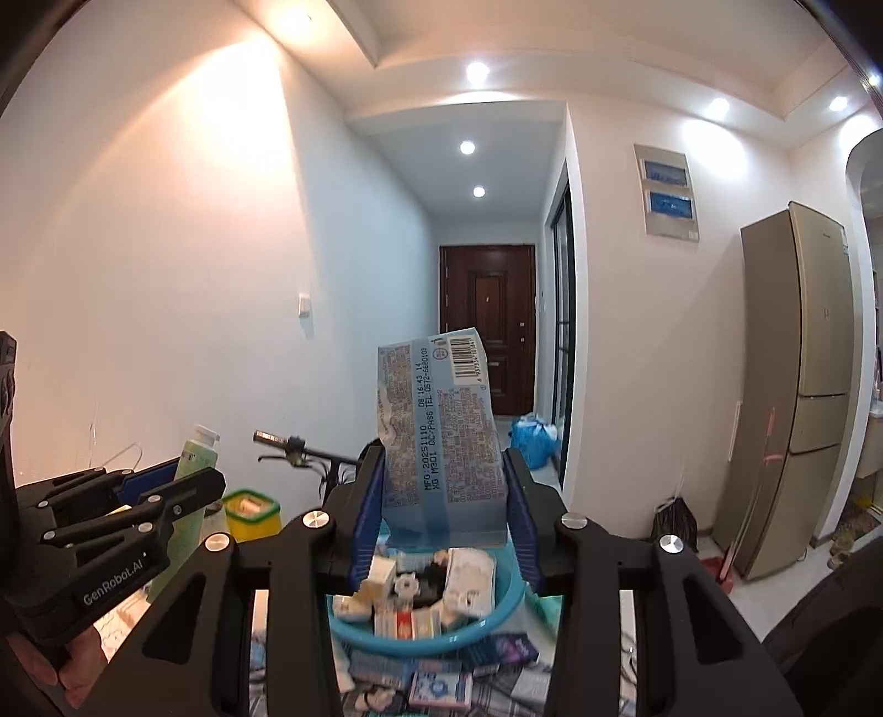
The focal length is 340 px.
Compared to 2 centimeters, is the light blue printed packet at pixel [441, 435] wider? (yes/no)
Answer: Yes.
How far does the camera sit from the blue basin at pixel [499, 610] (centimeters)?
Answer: Approximately 33.6 centimeters.
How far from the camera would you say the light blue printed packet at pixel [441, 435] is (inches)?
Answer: Approximately 4.2 inches.
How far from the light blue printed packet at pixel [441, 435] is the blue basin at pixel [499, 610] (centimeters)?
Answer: Approximately 36.6 centimeters.
